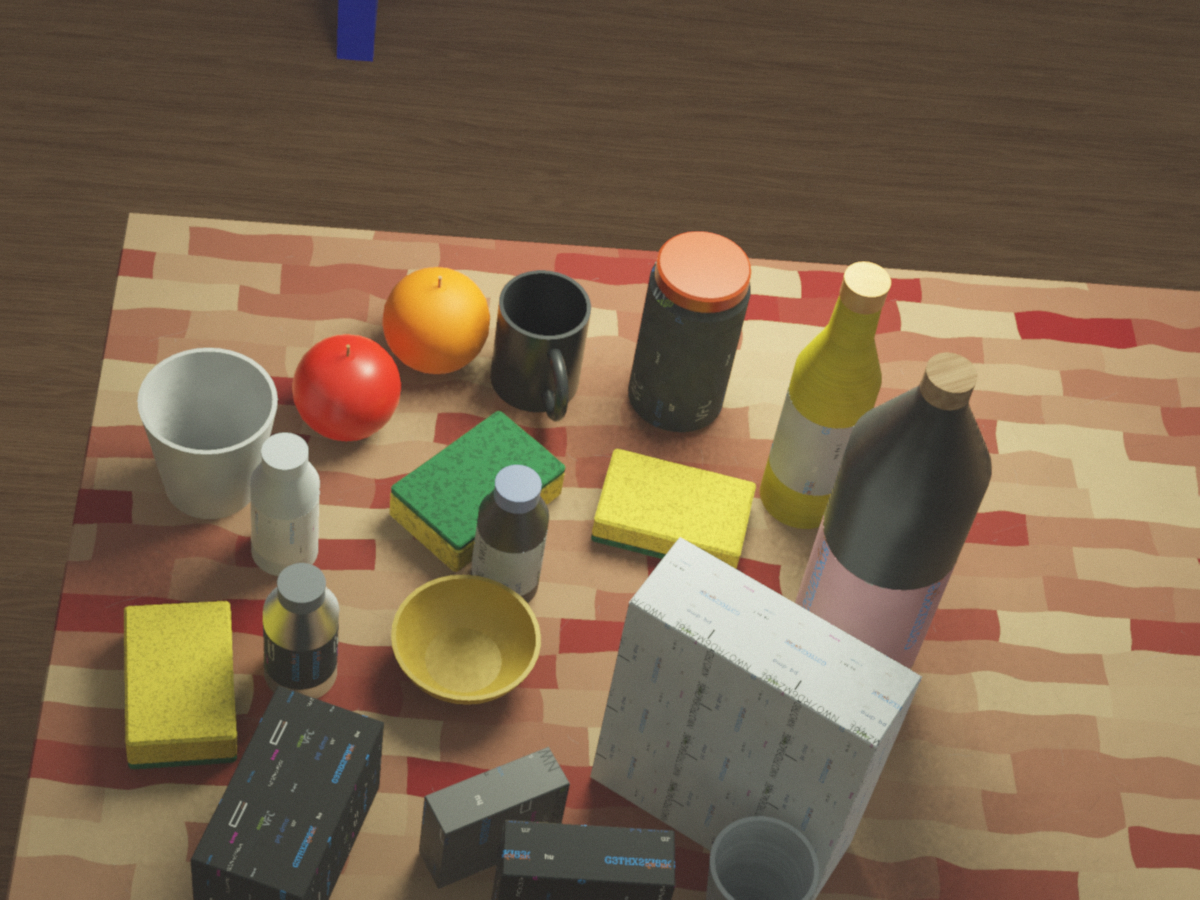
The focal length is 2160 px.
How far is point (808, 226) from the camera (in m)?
2.626
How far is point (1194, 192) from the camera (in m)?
2.745
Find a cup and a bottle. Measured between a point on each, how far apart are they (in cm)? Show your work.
Cup: pixel (207, 418), depth ≈ 151.0 cm
Bottle: pixel (284, 505), depth ≈ 141.0 cm
Offset in the image plane ≈ 9.0 cm
Depth offset = 151.0 − 141.0 = 10.0 cm
Distance = √(offset in the image plane² + depth offset²) = √(9.0² + 10.0²) = 13.5 cm
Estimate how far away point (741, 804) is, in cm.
132.0
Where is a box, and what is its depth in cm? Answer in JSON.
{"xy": [745, 709], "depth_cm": 125.0}
